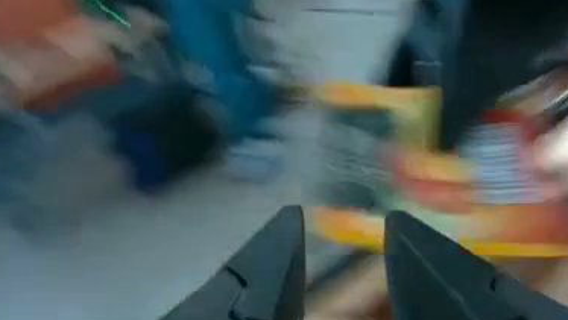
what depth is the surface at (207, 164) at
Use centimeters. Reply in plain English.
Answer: The distance between the lens and the surface at (207, 164) is 280.5 centimeters.
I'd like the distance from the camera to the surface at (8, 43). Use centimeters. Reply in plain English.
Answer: In this image, the depth of the surface at (8, 43) is roughly 274.4 centimeters.
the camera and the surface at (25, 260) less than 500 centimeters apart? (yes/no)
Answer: Yes.
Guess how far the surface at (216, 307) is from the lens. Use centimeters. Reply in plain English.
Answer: The range from the camera to the surface at (216, 307) is 6.5 centimeters.
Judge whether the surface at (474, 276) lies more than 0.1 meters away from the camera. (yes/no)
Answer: No.
